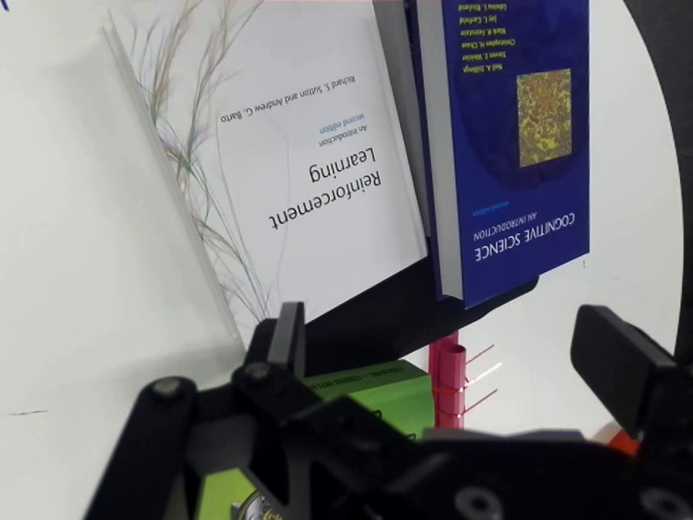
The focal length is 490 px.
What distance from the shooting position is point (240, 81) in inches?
12.66

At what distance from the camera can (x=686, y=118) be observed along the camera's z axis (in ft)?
7.464

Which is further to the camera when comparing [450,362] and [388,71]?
[450,362]

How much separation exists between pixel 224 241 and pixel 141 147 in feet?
0.275

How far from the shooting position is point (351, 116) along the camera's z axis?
14.61 inches

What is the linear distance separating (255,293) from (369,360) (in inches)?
6.56

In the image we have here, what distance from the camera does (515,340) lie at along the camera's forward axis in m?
0.611

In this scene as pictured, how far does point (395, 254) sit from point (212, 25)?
0.719ft

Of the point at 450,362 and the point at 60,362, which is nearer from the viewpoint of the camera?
the point at 60,362

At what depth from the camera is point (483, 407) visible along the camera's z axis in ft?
1.961

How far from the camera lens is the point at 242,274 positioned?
34.5 cm

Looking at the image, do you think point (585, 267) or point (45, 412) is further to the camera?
point (585, 267)

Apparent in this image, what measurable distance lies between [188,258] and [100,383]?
4.13 inches

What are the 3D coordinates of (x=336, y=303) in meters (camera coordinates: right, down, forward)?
(-0.008, 0.035, 0.392)

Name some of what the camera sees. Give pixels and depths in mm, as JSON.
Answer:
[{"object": "black mat", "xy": [384, 318], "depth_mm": 475}, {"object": "blue book", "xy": [525, 188], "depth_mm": 427}, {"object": "white book", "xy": [319, 181], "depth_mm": 366}]

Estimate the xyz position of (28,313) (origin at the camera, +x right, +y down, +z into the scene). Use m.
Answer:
(-0.201, 0.034, 0.311)

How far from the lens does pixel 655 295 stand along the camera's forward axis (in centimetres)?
79.6

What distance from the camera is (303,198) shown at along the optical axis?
360 millimetres
